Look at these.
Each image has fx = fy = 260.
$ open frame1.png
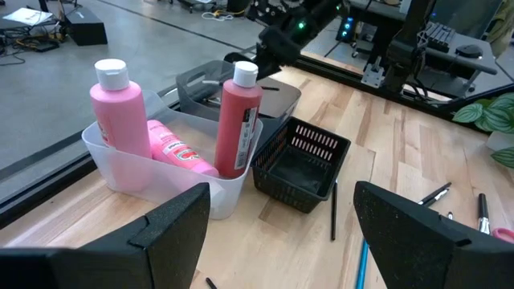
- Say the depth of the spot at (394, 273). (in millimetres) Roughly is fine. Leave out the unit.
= 80
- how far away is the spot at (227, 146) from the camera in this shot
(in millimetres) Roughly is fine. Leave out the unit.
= 348
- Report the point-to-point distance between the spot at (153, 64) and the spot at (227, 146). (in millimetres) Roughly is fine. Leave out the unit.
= 2659
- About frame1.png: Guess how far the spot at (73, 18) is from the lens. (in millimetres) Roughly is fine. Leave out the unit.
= 2695
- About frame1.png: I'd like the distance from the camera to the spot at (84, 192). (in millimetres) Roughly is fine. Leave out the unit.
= 330
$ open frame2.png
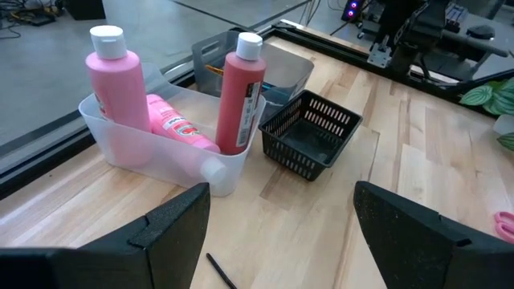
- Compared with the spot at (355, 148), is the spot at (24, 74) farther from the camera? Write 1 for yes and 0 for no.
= 1
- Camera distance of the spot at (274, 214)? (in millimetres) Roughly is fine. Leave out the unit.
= 315
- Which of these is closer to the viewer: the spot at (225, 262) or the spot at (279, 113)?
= spot at (225, 262)
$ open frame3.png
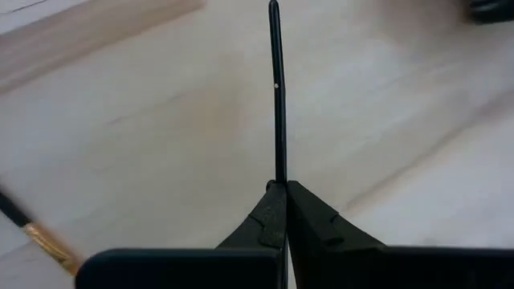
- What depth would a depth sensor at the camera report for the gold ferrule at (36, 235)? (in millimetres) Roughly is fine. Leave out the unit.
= 122
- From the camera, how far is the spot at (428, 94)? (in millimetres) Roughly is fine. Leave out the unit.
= 175
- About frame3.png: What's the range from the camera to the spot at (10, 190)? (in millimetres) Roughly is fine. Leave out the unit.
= 118
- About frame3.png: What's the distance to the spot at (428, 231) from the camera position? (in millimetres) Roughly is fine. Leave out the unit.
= 185
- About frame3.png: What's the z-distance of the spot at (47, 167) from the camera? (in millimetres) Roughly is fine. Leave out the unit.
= 120
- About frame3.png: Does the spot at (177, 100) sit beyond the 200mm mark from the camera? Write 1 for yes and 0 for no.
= 0
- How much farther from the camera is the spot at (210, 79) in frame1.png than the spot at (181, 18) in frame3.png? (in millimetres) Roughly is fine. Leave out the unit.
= 396
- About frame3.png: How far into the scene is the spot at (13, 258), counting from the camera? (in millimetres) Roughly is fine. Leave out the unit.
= 120
